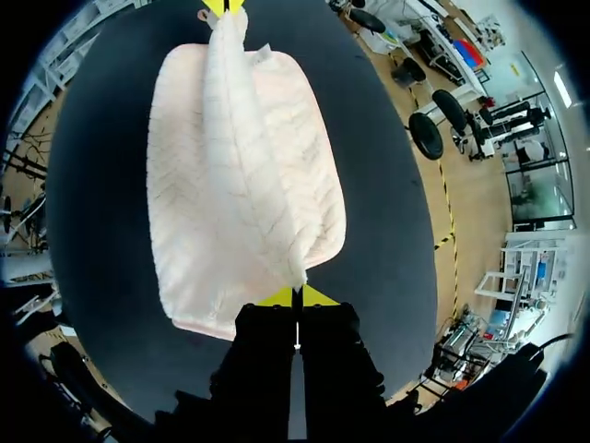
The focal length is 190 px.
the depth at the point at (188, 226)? approximately 6.9 inches
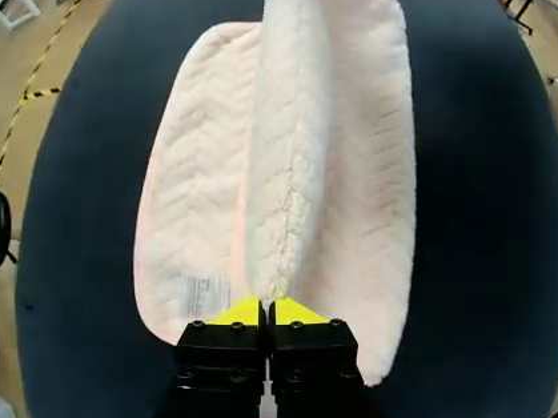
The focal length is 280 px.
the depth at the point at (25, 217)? approximately 8.7 inches
